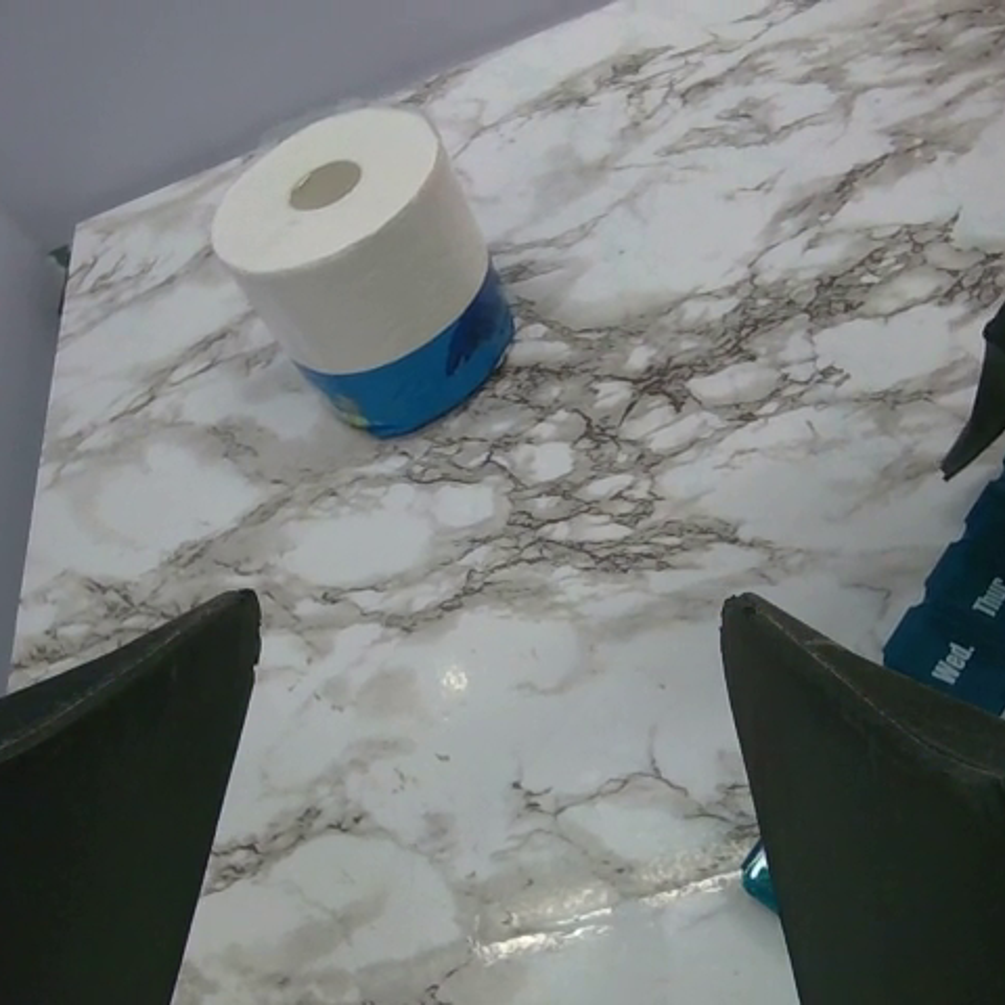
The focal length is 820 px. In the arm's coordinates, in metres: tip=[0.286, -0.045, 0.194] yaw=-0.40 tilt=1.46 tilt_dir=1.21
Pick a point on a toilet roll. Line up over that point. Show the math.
Toilet roll: at (361, 260)
Going straight down, the gripper lands at: (643, 825)
Gap right in the picture: about -0.080 m
Gap up in the picture: about 0.199 m
Picture right, in the arm's axes = (cos(yaw), sin(yaw)) = (cos(-0.40), sin(-0.40)) = (0.921, -0.389)
Picture up, in the arm's axes = (-sin(yaw), cos(yaw)) = (0.389, 0.921)
Move = gap right * picture right + gap up * picture up = -0.080 * (0.921, -0.389) + 0.199 * (0.389, 0.921) = (0.004, 0.214) m
Target = tip + move = (0.286, -0.045) + (0.004, 0.214) = (0.290, 0.169) m
Length of the move = sqrt(0.004^2 + 0.214^2) = 0.214 m
Lined up before the move (within 0.02 m)? 0.214 >= 0.02, so no
